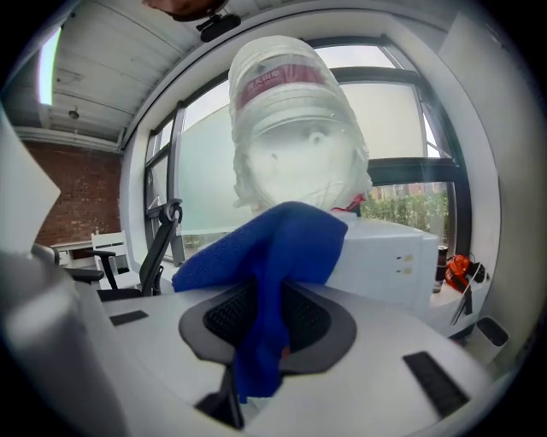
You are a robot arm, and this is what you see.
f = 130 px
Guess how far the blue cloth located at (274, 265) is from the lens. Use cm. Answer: 9.6 cm
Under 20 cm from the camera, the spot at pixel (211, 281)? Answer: Yes
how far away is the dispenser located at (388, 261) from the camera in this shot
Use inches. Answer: 3.4 in
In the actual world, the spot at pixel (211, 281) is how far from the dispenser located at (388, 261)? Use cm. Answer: 14.5 cm
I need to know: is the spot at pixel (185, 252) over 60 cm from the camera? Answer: Yes
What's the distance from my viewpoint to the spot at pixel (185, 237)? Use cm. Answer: 131.3 cm
